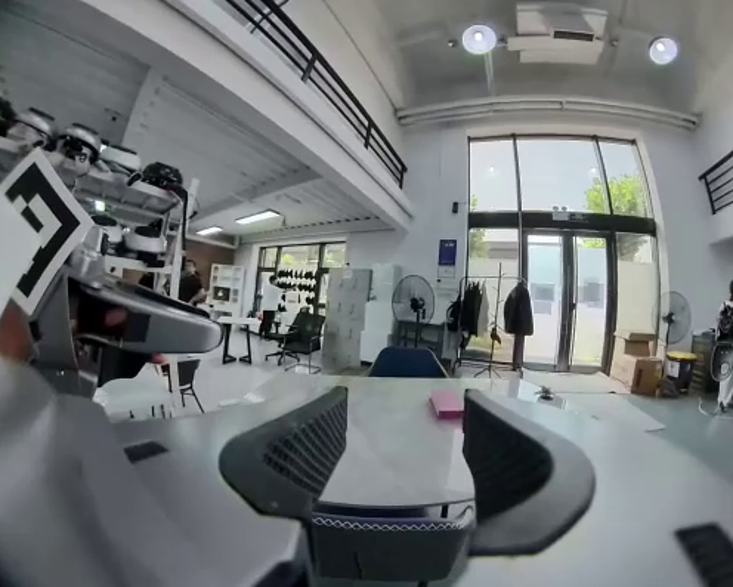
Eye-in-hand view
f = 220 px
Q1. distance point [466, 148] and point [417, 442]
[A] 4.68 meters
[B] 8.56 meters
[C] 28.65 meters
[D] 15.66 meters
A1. [A]

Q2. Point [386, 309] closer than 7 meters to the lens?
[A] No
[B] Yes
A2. [B]

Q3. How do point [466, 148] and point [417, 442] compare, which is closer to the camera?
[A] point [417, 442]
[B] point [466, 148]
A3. [A]

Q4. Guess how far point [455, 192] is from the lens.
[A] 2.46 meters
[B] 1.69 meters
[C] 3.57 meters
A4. [C]

